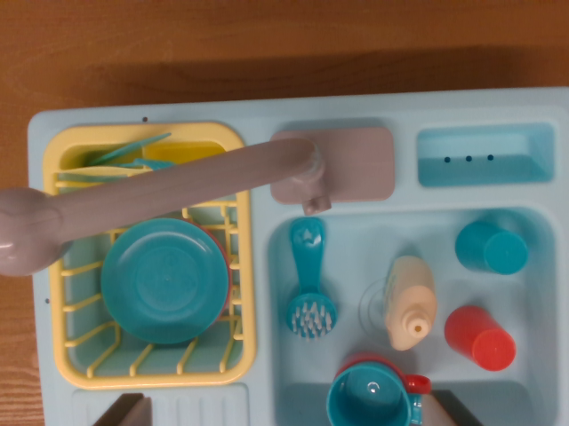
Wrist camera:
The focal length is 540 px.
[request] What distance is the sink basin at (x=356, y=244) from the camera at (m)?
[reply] 0.438 m
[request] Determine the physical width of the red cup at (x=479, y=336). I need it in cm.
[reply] 3.3 cm
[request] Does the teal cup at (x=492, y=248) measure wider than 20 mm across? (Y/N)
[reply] Y
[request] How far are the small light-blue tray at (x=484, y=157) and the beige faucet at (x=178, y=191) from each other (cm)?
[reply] 28.4 cm
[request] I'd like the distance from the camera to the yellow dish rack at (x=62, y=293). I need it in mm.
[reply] 382 mm
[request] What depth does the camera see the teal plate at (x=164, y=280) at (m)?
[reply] 0.428 m
